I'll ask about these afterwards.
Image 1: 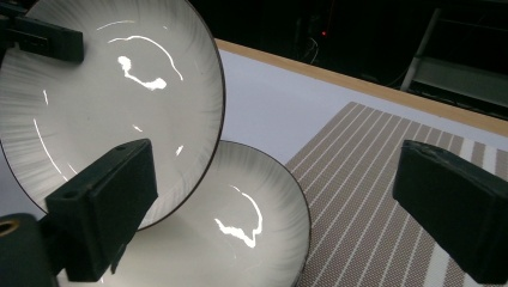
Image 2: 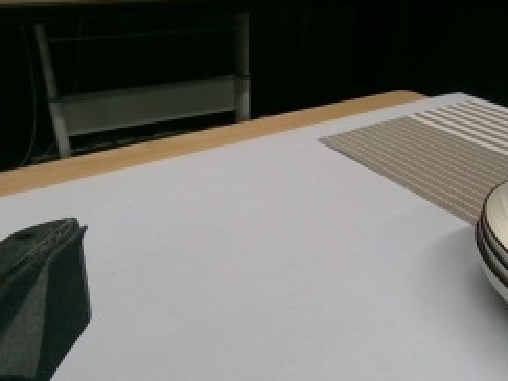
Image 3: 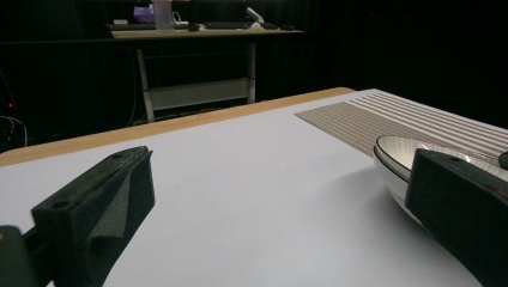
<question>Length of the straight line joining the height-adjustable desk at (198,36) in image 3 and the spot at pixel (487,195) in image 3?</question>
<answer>around 123.8 cm</answer>
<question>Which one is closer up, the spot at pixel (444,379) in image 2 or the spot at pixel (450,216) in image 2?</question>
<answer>the spot at pixel (444,379) in image 2</answer>
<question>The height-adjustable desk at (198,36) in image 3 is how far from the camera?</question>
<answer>around 115.5 cm</answer>
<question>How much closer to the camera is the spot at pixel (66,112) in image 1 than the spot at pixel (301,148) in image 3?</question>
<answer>19.7 cm</answer>
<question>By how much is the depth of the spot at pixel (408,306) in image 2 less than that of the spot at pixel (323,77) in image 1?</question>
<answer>20.8 cm</answer>
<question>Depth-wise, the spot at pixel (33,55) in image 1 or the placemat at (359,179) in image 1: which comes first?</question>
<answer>the spot at pixel (33,55) in image 1</answer>
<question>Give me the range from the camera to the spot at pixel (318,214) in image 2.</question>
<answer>around 37.8 cm</answer>
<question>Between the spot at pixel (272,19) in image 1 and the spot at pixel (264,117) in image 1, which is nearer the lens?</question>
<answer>the spot at pixel (264,117) in image 1</answer>
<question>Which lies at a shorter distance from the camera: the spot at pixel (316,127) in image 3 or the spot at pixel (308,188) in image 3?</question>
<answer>the spot at pixel (308,188) in image 3</answer>
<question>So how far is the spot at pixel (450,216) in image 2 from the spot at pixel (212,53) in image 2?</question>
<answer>around 160.9 cm</answer>
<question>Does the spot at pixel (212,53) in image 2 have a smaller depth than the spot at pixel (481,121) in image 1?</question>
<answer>no</answer>
